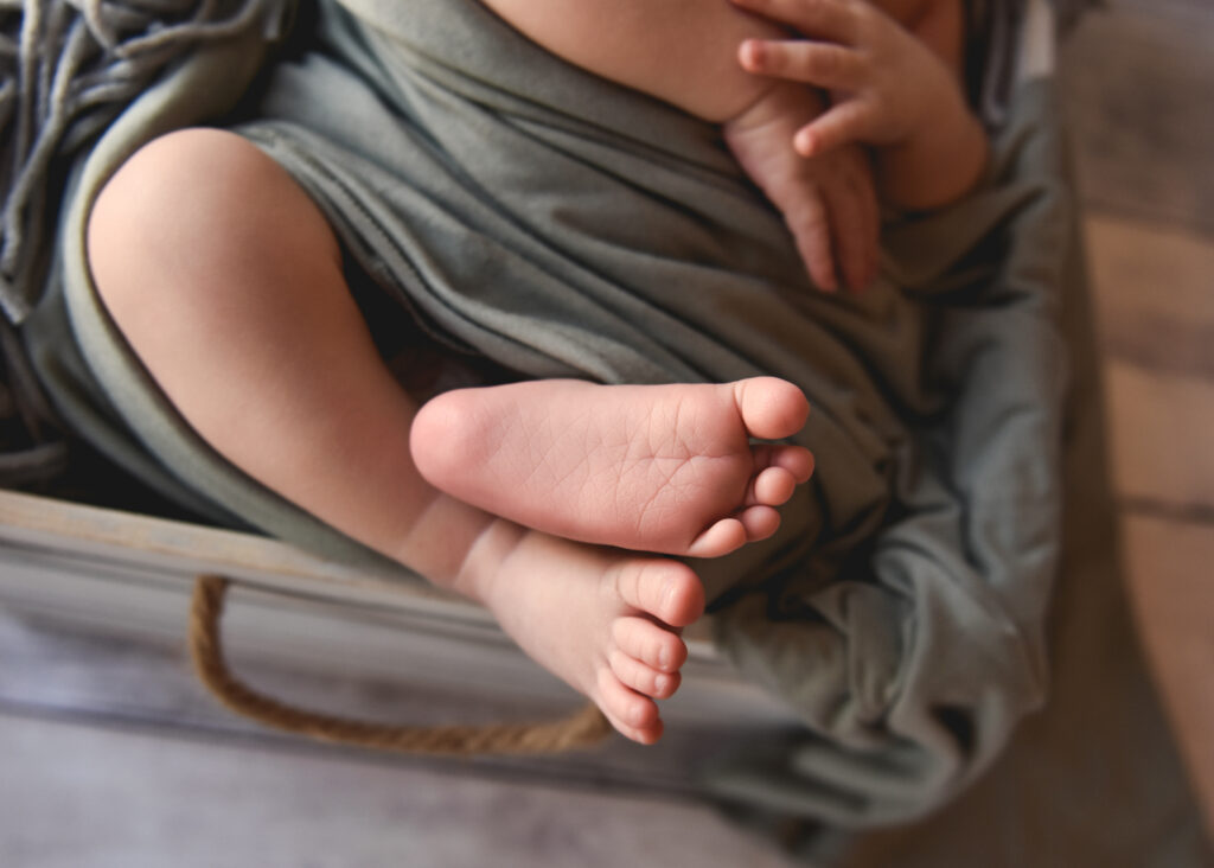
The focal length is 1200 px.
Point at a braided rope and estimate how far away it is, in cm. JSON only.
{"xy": [357, 728], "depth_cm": 27.6}
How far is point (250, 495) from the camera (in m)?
0.258
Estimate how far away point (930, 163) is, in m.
0.305
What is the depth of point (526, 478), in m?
0.230
